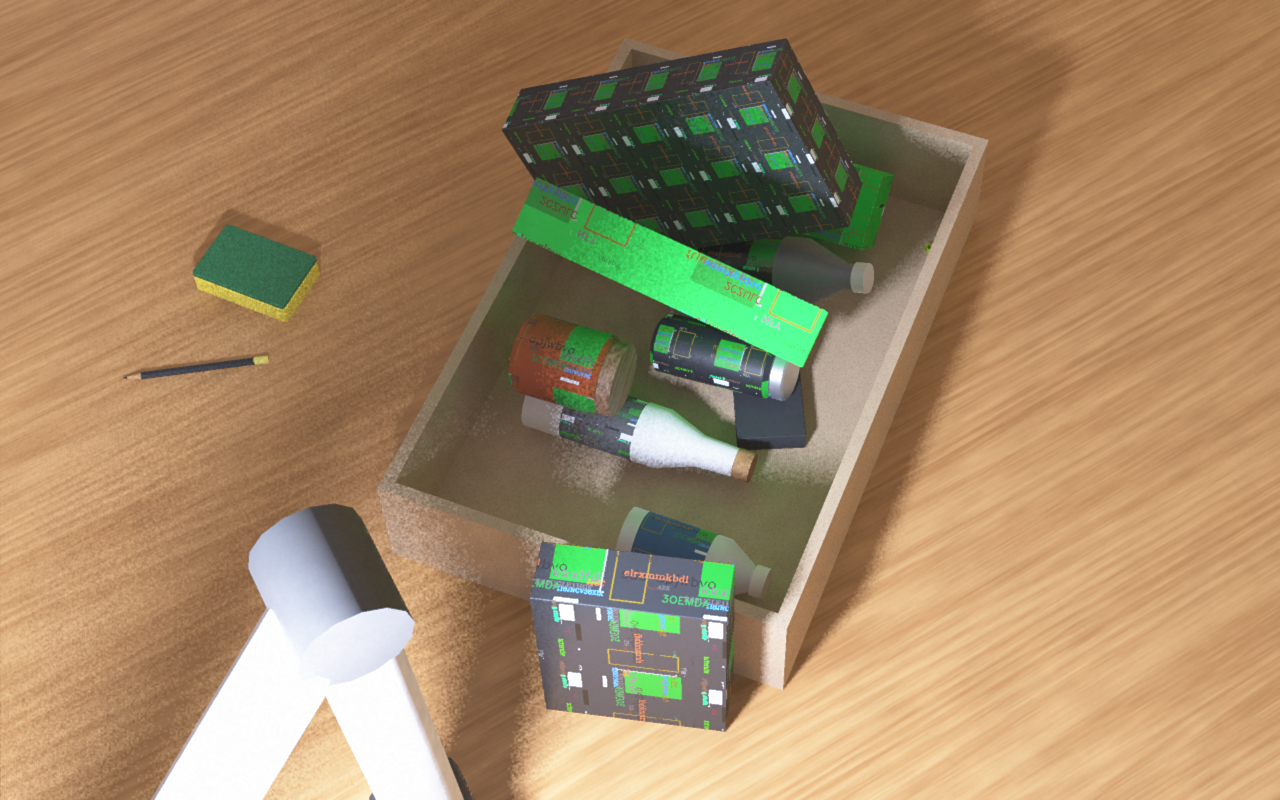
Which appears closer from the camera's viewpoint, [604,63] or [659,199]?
[659,199]

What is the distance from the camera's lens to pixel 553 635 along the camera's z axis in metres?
1.86

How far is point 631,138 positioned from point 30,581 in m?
0.72

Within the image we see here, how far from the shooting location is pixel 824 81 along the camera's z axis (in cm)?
240.2

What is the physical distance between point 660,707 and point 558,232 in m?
0.44

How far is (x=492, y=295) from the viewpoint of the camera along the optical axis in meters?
2.10

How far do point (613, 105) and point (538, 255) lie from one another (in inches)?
8.32

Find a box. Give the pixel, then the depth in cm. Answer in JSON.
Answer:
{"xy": [669, 272], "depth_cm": 190.3}

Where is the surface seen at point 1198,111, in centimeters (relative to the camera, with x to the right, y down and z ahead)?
(61.2, -31.6, 236.2)

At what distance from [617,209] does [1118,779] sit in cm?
72.8

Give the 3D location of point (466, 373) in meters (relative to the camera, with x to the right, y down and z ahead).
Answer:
(-0.168, -0.026, 2.086)

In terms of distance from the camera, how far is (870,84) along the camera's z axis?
239.8 cm

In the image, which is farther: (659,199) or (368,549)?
(659,199)

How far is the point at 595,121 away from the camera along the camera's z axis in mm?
2059

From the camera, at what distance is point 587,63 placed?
242.7 centimetres

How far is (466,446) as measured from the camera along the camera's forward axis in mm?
2143

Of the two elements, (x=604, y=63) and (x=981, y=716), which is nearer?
(x=981, y=716)

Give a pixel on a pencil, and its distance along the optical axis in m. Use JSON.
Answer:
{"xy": [200, 368], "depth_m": 2.200}

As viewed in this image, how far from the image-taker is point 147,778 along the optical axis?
77.07 inches
